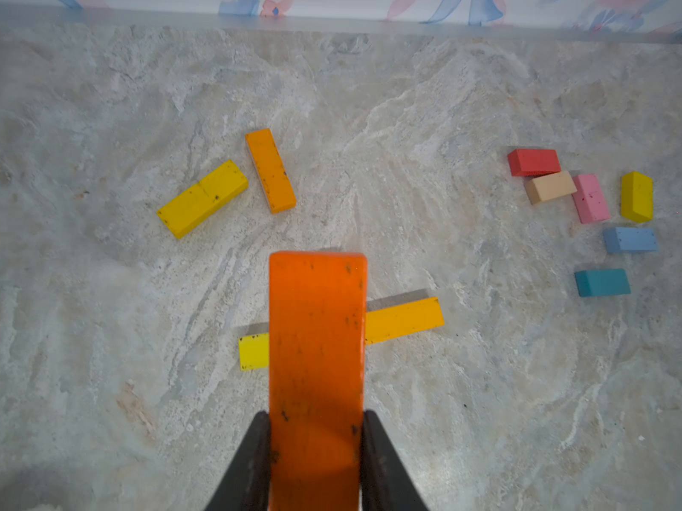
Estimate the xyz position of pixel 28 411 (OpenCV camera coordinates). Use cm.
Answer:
(-26.3, 12.3, 21.6)

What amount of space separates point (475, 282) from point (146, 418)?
36.2cm

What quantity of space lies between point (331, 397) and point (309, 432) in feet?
0.039

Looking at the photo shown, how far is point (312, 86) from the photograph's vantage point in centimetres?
35.4

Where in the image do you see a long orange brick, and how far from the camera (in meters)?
(317, 336), 0.083 meters

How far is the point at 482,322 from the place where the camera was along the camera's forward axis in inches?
13.32

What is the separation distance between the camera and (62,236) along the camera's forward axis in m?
0.250

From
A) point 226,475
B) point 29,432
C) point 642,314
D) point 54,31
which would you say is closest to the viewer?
point 226,475

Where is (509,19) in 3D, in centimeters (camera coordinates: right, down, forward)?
(25.9, -34.4, 47.5)

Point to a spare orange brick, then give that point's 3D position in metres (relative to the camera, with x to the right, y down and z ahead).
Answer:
(270, 170), at (-0.076, -0.085, 0.301)

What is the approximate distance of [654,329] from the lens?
0.396m

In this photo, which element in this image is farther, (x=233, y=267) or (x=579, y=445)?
(x=579, y=445)

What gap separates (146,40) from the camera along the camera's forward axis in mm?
315

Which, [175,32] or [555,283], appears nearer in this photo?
[175,32]

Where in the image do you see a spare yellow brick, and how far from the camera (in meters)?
[203,197], 0.276 meters

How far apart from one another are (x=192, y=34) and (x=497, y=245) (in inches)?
17.18

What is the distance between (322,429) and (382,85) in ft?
1.297

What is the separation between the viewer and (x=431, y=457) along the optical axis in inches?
11.45

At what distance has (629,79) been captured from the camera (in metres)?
0.500

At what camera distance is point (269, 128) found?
1.023 feet
